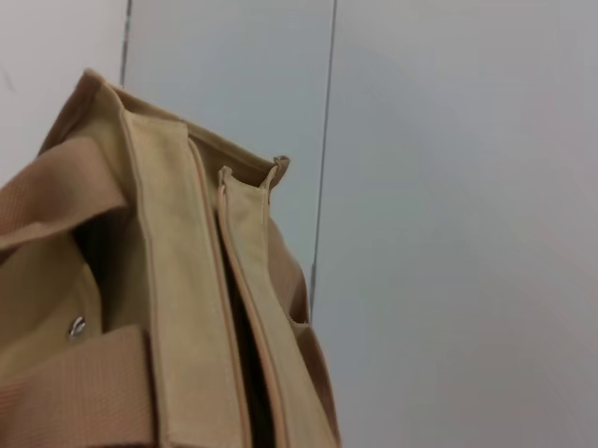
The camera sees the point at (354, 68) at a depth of 0.612 m.
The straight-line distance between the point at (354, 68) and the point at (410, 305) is 0.261 m.
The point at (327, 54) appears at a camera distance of 0.637 m.
